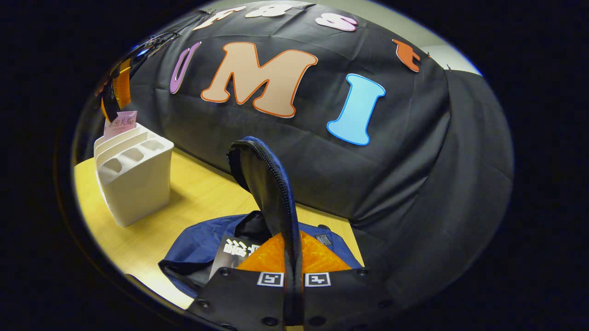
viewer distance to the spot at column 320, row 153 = 50.2 centimetres.
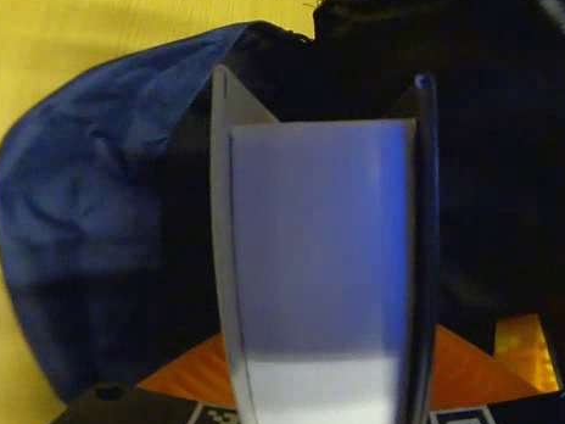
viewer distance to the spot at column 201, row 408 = 7.3 centimetres.
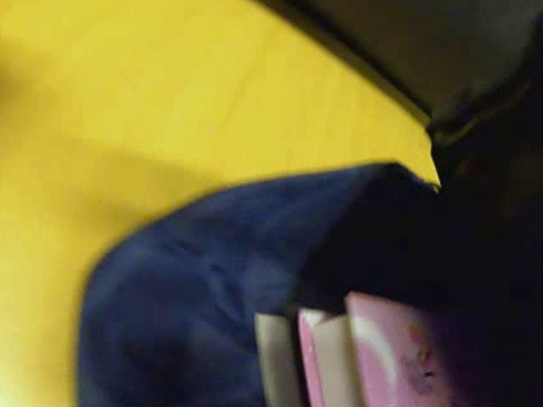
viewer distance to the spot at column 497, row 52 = 36.8 centimetres.
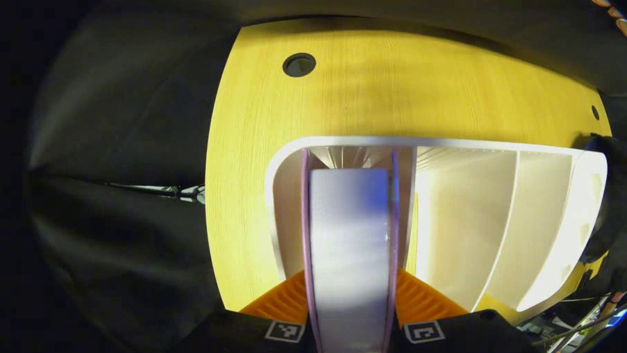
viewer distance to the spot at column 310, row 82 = 32.7 centimetres.
